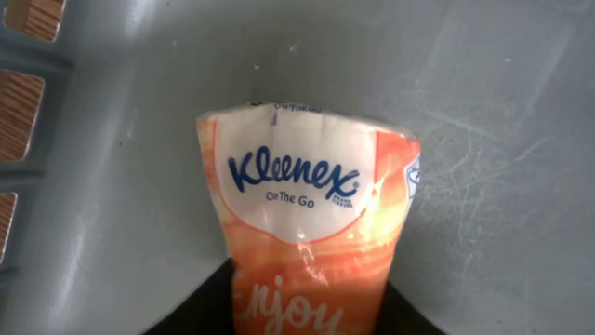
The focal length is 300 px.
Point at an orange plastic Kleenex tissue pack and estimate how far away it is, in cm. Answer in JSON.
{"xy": [312, 168], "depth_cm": 6.5}
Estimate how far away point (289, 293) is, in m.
0.067
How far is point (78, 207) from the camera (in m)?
0.107
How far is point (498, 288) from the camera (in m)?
0.091
